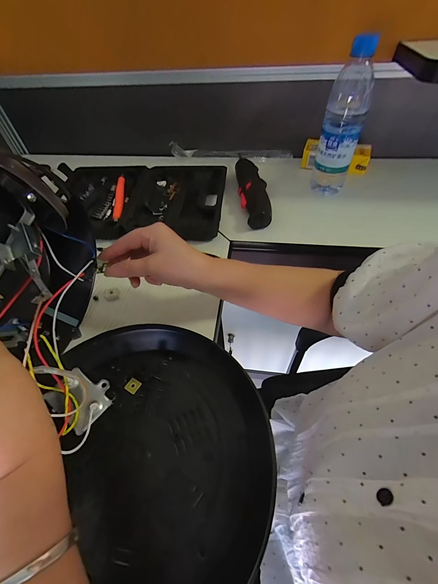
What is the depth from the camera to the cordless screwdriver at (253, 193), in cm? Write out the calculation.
Edges: (245, 158), (261, 229)
True span across the line of sight: about 13.8 cm
Span in the image = sqrt((261 - 245)^2 + (229 - 158)^2) = 73 px
Focal length: about 260 px
Distance = focal length * true span / span in the image = 260 * 13.8 / 73 = 49.2 cm
